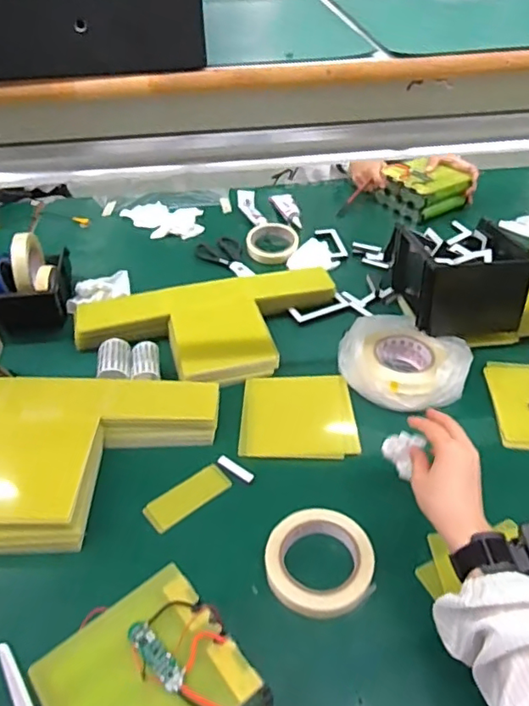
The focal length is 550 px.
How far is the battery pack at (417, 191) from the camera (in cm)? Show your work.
Edges: (373, 193), (467, 193)
Real size ~ 20.0 cm
Size in the image = 467 - 373 = 94 px
Depth = focal length * real size / size in the image = 550 * 20.0 / 94 = 117.0 cm
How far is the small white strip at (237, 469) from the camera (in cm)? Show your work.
Edges: (218, 458), (252, 481)
Real size ~ 5.2 cm
Size in the image = sqrt((252 - 218)**2 + (481 - 458)**2) = 41 px
Depth = focal length * real size / size in the image = 550 * 5.2 / 41 = 69.8 cm
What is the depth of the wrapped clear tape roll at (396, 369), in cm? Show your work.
Edges: (337, 361), (472, 361)
Real size ~ 19.6 cm
Size in the image = 472 - 337 = 135 px
Depth = focal length * real size / size in the image = 550 * 19.6 / 135 = 79.9 cm
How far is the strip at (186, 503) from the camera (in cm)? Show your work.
Edges: (149, 523), (223, 472)
Real size ~ 10.8 cm
Size in the image = sqrt((223 - 149)**2 + (523 - 472)**2) = 90 px
Depth = focal length * real size / size in the image = 550 * 10.8 / 90 = 66.0 cm
